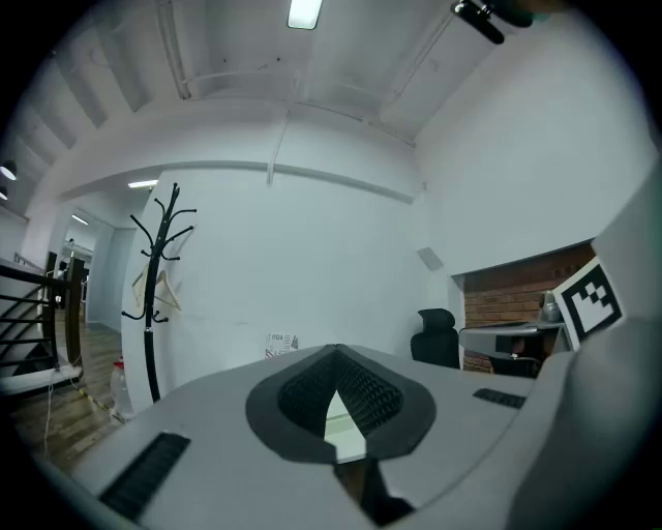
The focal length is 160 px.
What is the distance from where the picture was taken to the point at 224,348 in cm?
73.8

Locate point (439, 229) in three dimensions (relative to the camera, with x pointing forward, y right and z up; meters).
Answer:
(1.183, 0.914, 0.314)

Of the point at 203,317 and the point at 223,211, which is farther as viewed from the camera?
the point at 223,211

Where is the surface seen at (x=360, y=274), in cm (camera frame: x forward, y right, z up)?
(106.1, 18.7, -6.4)

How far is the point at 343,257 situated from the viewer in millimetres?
1059

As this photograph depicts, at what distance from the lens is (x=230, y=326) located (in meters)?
0.777

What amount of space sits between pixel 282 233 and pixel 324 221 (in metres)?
0.302

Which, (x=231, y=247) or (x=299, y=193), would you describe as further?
(x=299, y=193)

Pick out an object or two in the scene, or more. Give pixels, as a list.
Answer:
- folder (343, 424)

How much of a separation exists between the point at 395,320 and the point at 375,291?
265 millimetres

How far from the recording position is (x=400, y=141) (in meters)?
1.510

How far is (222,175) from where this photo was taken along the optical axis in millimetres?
958

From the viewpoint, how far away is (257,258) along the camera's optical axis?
0.908 m

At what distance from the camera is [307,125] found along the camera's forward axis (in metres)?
1.205

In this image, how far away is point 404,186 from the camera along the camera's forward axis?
4.288ft

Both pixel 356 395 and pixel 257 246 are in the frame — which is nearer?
pixel 356 395

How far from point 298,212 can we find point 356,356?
1079mm

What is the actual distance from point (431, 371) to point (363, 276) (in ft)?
3.320
